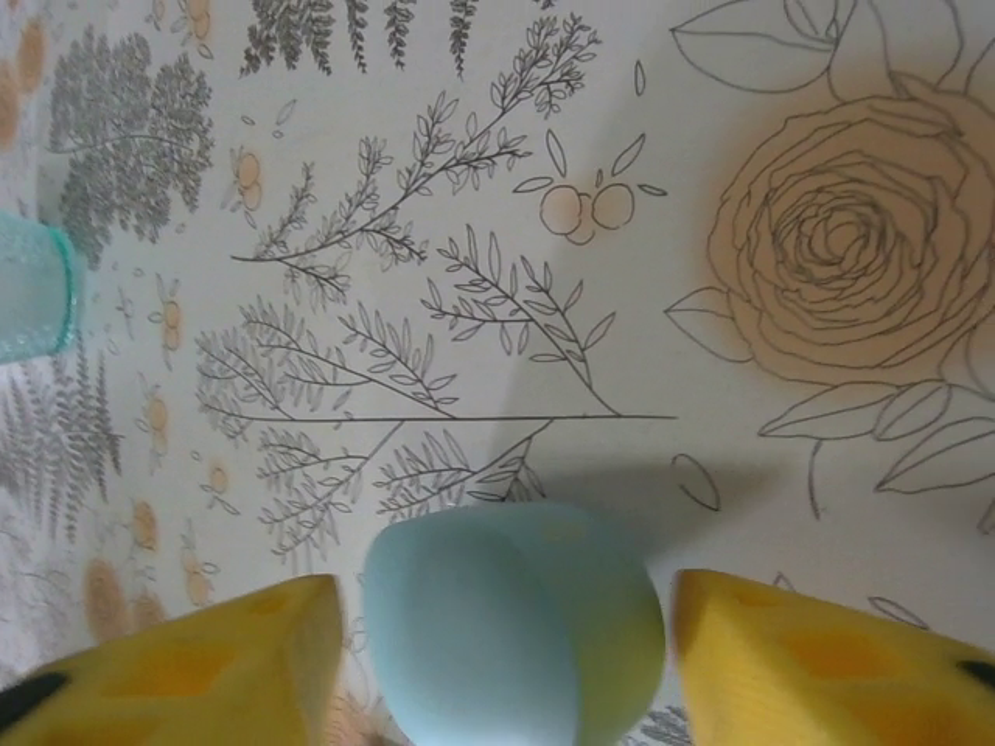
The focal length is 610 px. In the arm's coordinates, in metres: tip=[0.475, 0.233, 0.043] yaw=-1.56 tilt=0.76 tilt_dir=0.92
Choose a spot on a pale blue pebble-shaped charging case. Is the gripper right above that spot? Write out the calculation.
Pale blue pebble-shaped charging case: pixel (520, 622)
Where the gripper would land: (509, 603)
Offset right in the image: about 0.005 m
Offset up in the image: about 0.000 m
Image right, in the arm's axes = (cos(yaw), sin(yaw)) = (cos(-1.56), sin(-1.56)) = (0.011, -1.000)
Image up, in the arm's axes = (-sin(yaw), cos(yaw)) = (1.000, 0.011)
Move = offset right * image right + offset up * image up = 0.005 * (0.011, -1.000) + 0.000 * (1.000, 0.011) = (0.000, -0.005) m
Goal = tip + move = (0.475, 0.233) + (0.000, -0.005) = (0.475, 0.228) m
Length of the move = sqrt(0.000^2 + (-0.005)^2) = 0.005 m
Lined up (within 0.02 m)? 0.005 < 0.02, so yes
